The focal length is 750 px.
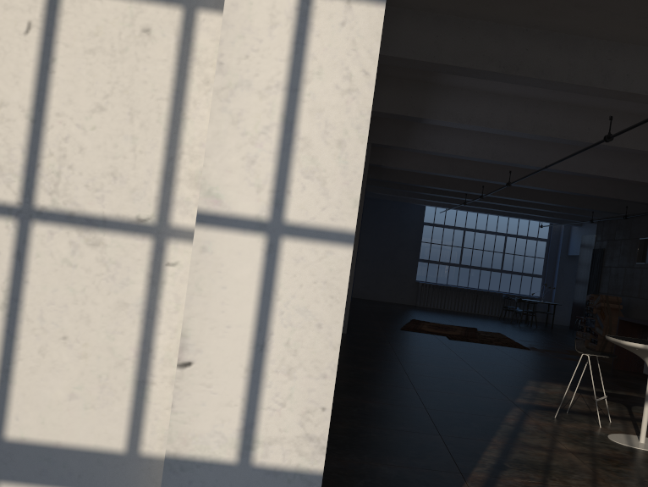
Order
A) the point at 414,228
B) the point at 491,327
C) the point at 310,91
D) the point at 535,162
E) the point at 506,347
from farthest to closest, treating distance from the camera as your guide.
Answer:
the point at 414,228
the point at 491,327
the point at 506,347
the point at 535,162
the point at 310,91

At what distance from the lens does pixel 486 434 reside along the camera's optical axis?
6324 millimetres

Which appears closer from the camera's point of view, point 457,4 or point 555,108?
point 457,4

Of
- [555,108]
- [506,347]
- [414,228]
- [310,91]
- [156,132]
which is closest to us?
[310,91]

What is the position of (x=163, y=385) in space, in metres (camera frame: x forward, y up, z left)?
(2.07, -0.39, 0.43)

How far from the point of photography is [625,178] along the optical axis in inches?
527

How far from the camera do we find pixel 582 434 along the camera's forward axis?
6.80 meters

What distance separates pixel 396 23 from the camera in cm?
773

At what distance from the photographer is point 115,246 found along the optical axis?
207cm

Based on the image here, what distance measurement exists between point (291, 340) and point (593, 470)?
14.5ft

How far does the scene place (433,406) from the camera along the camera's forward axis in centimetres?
740

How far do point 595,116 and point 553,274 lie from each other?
1669 cm

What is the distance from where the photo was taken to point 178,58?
2081 millimetres

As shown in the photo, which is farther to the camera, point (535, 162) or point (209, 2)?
point (535, 162)

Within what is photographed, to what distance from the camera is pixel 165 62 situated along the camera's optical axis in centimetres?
208

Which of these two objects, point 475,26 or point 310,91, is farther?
point 475,26

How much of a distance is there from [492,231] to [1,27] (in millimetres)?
25444

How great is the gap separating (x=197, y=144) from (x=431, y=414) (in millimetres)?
5389

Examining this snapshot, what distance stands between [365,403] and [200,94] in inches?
214

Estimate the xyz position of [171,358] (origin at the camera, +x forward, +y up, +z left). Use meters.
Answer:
(2.07, -0.31, 0.41)

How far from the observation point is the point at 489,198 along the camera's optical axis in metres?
21.0

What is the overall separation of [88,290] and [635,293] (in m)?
16.7

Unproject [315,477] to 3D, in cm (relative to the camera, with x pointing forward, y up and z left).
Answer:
(192, -60, 2)
